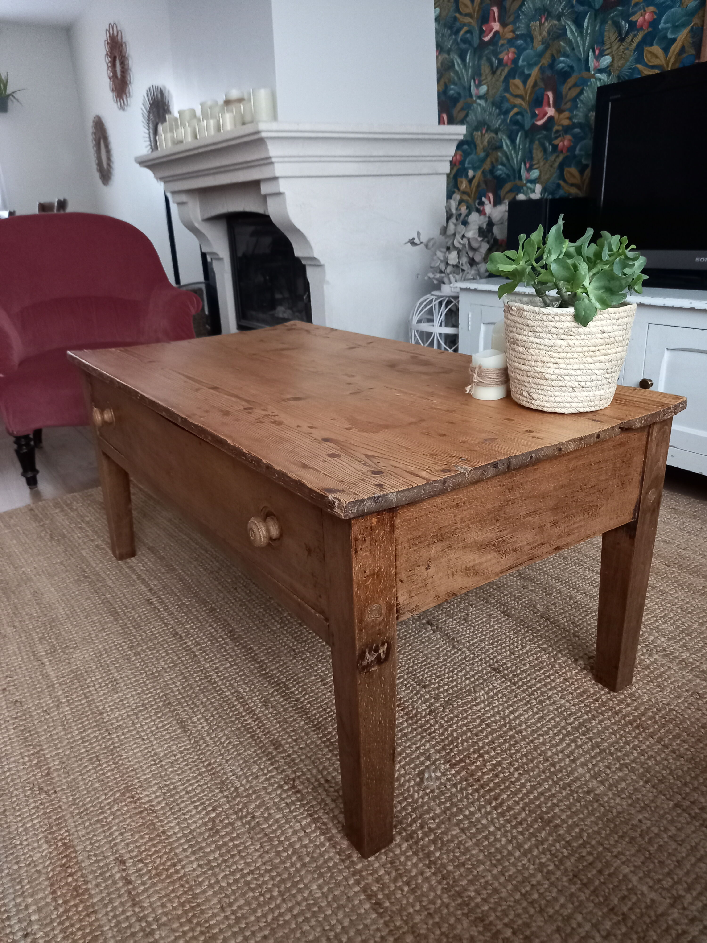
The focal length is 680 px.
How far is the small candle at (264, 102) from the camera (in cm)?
263.7
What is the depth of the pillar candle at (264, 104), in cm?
263.7
